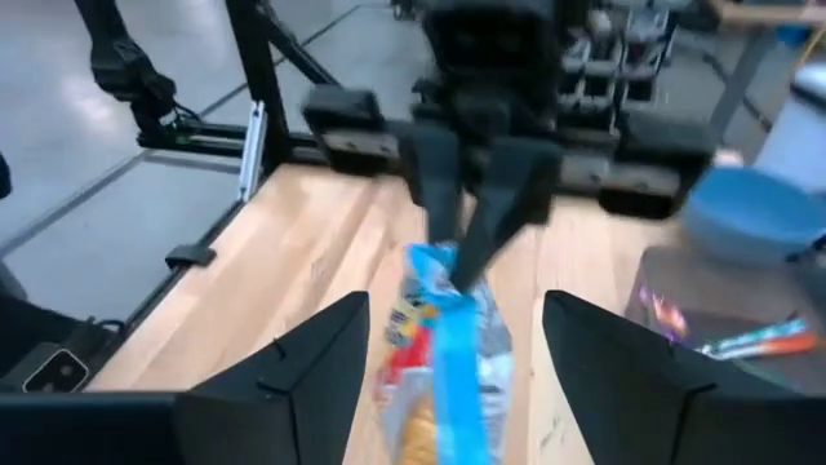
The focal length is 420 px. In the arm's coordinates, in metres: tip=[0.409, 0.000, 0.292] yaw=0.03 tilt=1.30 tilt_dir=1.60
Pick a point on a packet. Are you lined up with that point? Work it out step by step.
Packet: pixel (443, 389)
Where the gripper would land, going straight down: (446, 409)
Offset right in the image ≈ -0.001 m
Offset up in the image ≈ 0.006 m
Image right, in the arm's axes = (cos(yaw), sin(yaw)) = (cos(0.03), sin(0.03)) = (1.000, 0.030)
Image up, in the arm's axes = (-sin(yaw), cos(yaw)) = (-0.030, 1.000)
Move = offset right × image right + offset up × image up = -0.001 × (1.000, 0.030) + 0.006 × (-0.030, 1.000) = (-0.001, 0.006) m
Goal = tip + move = (0.409, 0.000) + (-0.001, 0.006) = (0.408, 0.006) m
Length of the move = √((-0.001)² + 0.006²) = 0.006 m
Lined up (within 0.02 m)? 0.006 < 0.02, so yes
